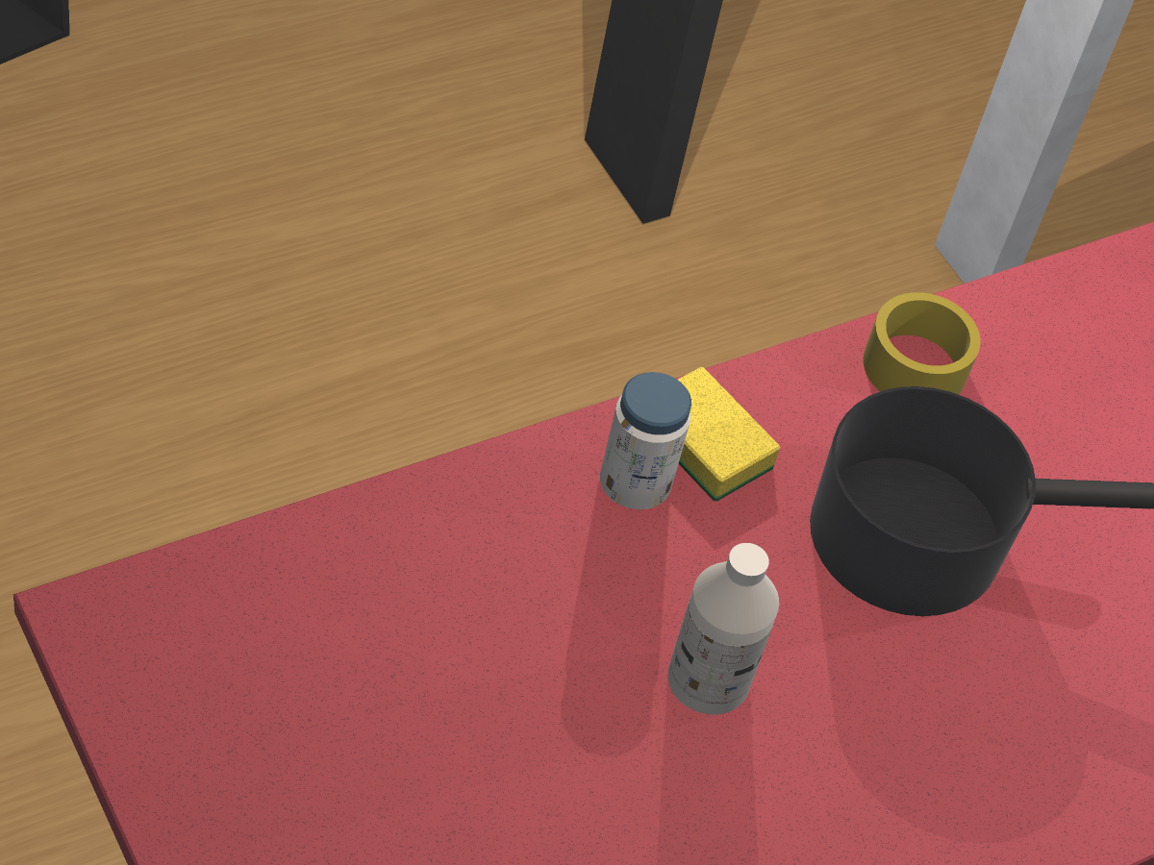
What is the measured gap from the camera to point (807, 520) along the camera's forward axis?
2.015 m

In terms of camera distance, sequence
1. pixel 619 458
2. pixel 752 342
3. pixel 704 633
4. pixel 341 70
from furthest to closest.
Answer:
pixel 341 70 > pixel 752 342 > pixel 619 458 > pixel 704 633

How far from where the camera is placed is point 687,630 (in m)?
1.831

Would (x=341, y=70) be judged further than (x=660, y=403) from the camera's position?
Yes

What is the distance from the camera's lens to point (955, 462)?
205.0 cm

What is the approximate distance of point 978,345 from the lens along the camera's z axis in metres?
2.101

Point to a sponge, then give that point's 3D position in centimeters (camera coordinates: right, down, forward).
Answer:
(722, 439), at (12.3, 0.6, 201.6)

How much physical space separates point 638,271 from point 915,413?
1.461 metres

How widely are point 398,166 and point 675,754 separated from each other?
1.813m

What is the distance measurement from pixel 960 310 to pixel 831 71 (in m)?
1.717

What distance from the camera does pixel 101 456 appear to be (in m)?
3.116

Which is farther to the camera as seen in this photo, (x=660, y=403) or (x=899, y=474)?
(x=899, y=474)

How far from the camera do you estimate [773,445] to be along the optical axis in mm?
2020

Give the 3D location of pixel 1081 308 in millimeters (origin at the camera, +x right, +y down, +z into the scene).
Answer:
(467, -115, 2214)

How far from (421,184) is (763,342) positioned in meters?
0.555

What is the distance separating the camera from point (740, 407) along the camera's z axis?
204.2cm

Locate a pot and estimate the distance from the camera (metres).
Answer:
(933,498), 2.044 metres

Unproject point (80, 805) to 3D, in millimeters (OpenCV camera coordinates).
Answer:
(-582, 438, 2799)

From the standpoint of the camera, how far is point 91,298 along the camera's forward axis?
3.279m
